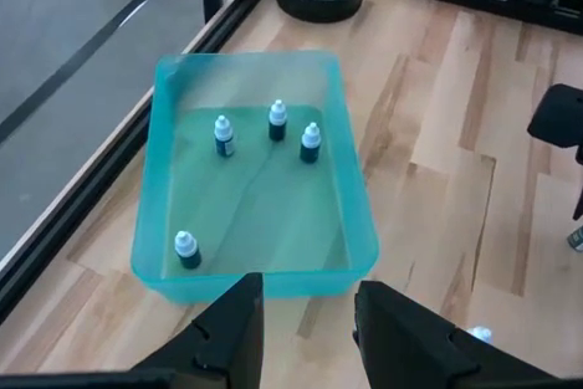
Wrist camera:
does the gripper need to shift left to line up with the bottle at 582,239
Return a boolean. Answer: false
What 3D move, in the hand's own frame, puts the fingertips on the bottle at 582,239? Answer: right by 27.3 cm, down by 8.6 cm, forward by 24.9 cm
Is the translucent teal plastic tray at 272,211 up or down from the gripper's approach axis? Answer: down
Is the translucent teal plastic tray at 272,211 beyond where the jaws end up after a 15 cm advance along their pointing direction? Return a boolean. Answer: true
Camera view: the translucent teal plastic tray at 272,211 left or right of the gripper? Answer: left
